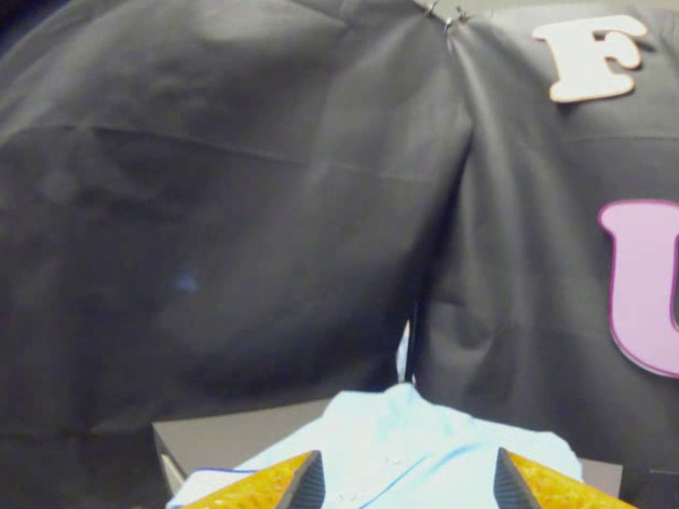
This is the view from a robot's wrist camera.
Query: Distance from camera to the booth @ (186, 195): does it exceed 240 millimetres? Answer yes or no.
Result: Yes
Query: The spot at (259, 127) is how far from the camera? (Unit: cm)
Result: Approximately 42 centimetres
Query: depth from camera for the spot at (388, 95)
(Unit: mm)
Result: Approximately 544 millimetres
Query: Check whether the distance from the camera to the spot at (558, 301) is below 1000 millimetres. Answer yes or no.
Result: Yes
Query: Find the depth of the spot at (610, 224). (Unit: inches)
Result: Approximately 17 inches
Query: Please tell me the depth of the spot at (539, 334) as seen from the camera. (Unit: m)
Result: Approximately 0.49 metres
